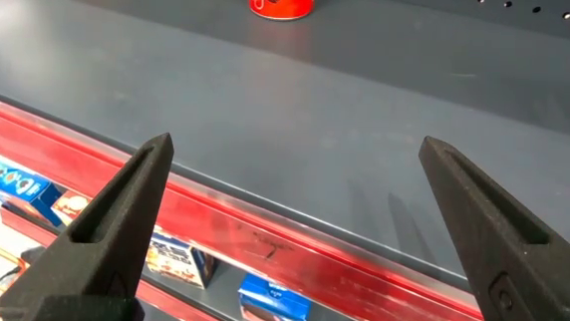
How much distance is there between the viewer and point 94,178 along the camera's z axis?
20.7cm

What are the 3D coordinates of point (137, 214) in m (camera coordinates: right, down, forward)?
(-0.041, 0.015, 0.089)

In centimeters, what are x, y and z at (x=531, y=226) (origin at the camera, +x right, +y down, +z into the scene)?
(6.2, 1.7, 8.4)

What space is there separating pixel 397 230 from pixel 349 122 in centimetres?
7.7

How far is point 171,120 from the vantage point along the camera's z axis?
0.690 ft

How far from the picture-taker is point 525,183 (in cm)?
18.9

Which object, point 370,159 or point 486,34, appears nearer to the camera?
point 370,159

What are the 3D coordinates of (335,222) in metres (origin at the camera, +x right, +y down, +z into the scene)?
(0.026, 0.032, 0.170)

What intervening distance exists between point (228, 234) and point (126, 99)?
12.0cm

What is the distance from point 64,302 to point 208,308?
45.6 centimetres

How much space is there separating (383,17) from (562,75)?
0.466 ft

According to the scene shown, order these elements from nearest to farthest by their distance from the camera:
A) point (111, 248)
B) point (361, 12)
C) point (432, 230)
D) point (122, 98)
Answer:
1. point (111, 248)
2. point (432, 230)
3. point (122, 98)
4. point (361, 12)

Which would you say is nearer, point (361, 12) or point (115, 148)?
point (115, 148)

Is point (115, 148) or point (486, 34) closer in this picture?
point (115, 148)

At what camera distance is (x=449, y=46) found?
267mm

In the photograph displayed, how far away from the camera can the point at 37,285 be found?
6.4cm

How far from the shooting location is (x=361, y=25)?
11.14 inches

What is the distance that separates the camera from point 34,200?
46.9 cm

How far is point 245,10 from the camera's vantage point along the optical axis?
0.963 ft

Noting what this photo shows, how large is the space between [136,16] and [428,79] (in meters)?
0.249

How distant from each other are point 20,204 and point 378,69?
0.555 metres

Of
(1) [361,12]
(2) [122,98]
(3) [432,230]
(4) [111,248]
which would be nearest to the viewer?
(4) [111,248]

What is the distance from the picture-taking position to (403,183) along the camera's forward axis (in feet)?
0.611
